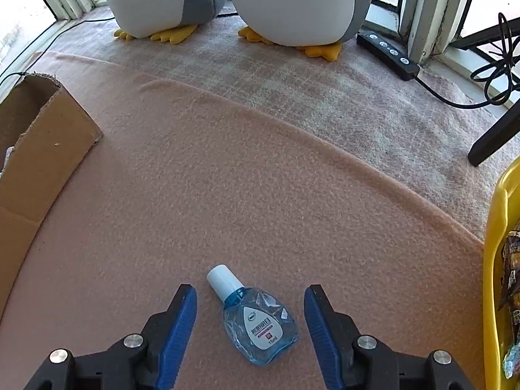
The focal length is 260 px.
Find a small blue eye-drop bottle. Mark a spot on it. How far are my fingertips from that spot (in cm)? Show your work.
Where the fingertips would meet: at (251, 295), depth ≈ 12.9 cm
Small blue eye-drop bottle: at (261, 328), depth ≈ 11.5 cm
Ahead = object depth - fingertip depth = 11.5 - 12.9 = -1.4 cm
Right of the fingertips ≈ 0.4 cm
Down from the fingertips ≈ 1.2 cm
Straight-line distance = √(ahead² + right² + down²) = √((-1.4)² + 0.4² + 1.2²) = 1.9 cm
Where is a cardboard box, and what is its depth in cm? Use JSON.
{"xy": [40, 119], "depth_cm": 13.5}
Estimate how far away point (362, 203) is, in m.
0.145
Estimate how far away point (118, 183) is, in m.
0.177
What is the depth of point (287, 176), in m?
0.158
